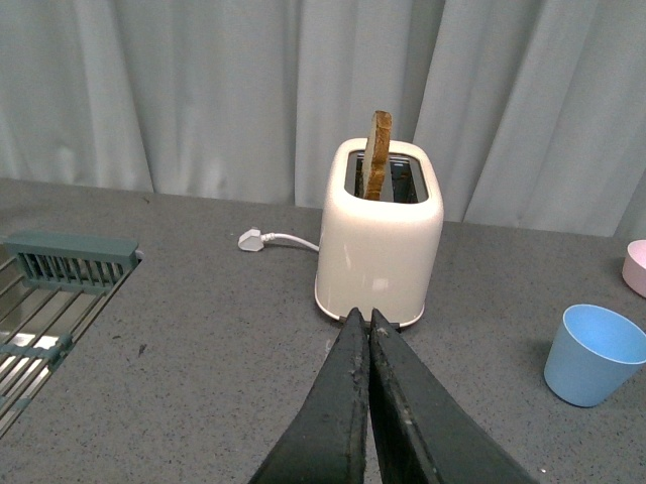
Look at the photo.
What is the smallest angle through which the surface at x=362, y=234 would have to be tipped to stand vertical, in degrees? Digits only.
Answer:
4
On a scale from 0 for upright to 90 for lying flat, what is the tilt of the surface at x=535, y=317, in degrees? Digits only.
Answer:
90
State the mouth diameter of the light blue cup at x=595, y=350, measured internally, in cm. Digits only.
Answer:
7.6
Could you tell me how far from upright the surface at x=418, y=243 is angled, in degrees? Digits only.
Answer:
3
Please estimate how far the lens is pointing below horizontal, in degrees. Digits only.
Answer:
32
